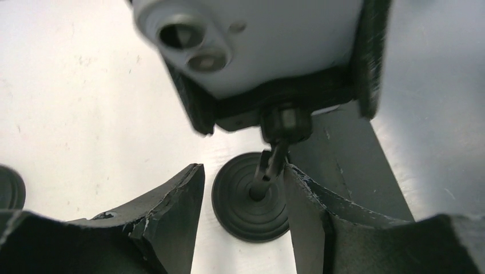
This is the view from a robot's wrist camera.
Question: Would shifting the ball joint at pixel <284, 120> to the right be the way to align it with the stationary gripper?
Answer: No.

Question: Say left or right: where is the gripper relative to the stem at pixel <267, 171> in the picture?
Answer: Left.

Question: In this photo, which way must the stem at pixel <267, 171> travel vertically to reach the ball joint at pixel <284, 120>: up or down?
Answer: Up.

